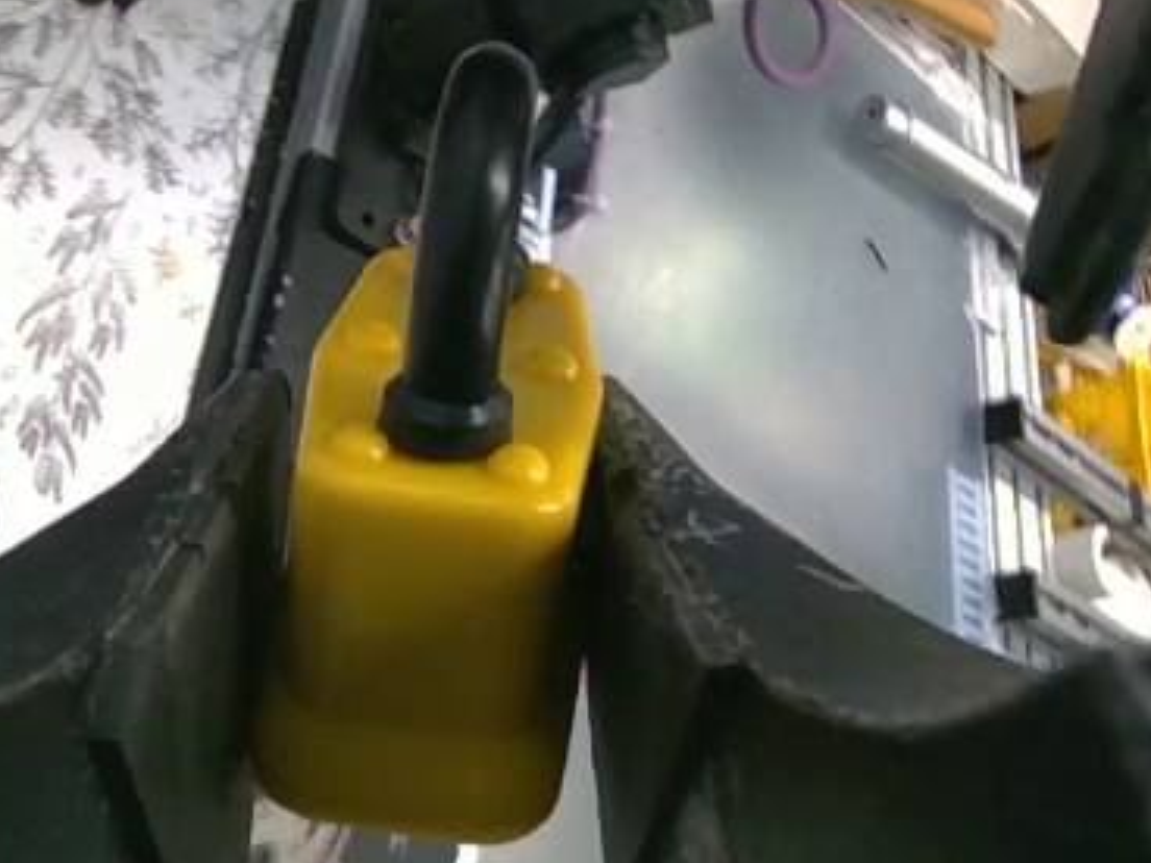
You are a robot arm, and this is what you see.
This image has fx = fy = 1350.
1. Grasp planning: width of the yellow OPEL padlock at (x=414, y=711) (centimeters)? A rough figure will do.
Just about 2 centimeters.
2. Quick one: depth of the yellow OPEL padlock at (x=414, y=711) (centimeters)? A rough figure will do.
It's 11 centimeters away.
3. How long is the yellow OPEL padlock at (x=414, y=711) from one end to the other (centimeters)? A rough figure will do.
6 centimeters or so.
